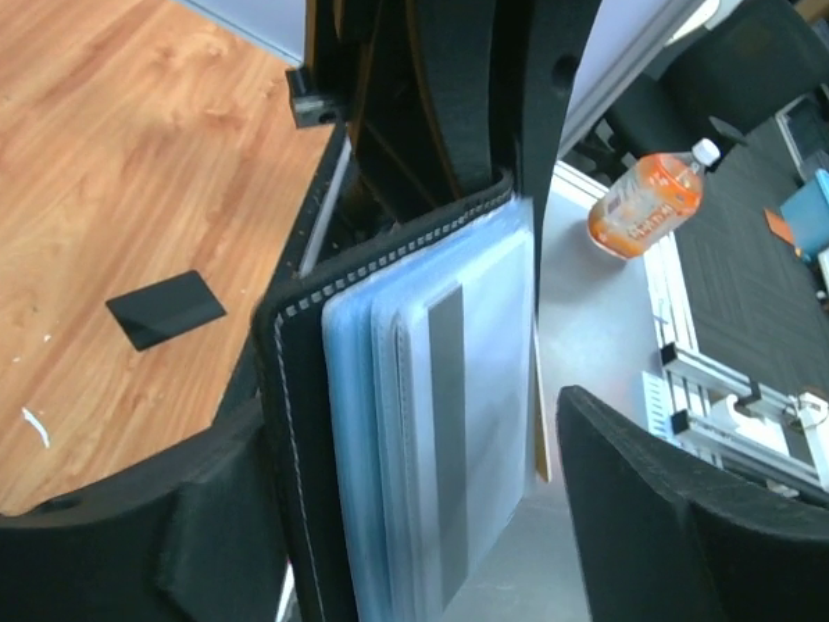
[request] Is the card holder at pixel [289, 314] within 100 mm of the gripper's fingertips in a straight line?
A: No
B: Yes
[reply] B
[request] Which way — right or left — should the gripper move to line up with the small plain black slab at pixel [174, 304]?
A: left
B: right
[reply] A
[request] Would the gripper fingertips overshoot the small plain black slab at pixel [174, 304] given a forward move of 100 mm?
A: No
B: Yes
[reply] A
